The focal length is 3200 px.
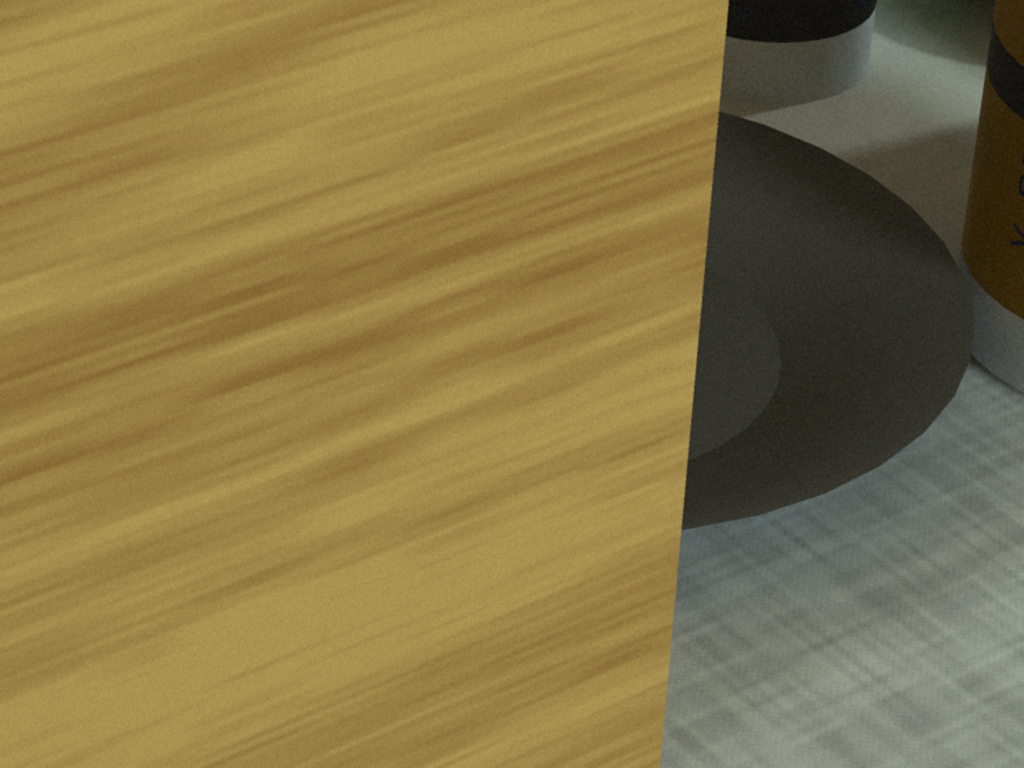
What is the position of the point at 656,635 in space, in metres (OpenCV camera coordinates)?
(0.018, 0.031, 0.399)

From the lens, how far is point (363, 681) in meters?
0.369

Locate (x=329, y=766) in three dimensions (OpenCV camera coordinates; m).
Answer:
(-0.021, 0.045, 0.373)

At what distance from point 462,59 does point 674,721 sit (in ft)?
0.675

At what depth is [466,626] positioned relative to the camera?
0.376 m

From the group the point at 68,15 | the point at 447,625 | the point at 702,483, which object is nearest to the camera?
the point at 68,15

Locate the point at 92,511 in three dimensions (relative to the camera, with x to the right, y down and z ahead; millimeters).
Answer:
(-43, 13, 330)

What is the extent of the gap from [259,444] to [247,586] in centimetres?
1.8

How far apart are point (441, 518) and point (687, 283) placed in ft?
0.130

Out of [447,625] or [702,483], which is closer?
[447,625]

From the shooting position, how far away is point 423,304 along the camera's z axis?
346mm

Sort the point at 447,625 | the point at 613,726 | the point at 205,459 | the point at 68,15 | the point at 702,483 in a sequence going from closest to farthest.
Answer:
the point at 68,15 → the point at 205,459 → the point at 447,625 → the point at 613,726 → the point at 702,483

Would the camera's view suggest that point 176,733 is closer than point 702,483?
Yes

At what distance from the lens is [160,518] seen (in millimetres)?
337

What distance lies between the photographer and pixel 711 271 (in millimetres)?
622

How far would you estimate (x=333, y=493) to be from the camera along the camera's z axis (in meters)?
0.351

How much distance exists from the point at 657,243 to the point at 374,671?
0.194 ft

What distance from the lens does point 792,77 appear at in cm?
68.6

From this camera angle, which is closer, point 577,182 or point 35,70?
point 35,70

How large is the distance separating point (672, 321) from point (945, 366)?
210 millimetres

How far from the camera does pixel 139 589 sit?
0.340 metres

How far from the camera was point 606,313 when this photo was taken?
1.195ft

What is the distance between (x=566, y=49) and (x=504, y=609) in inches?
2.89
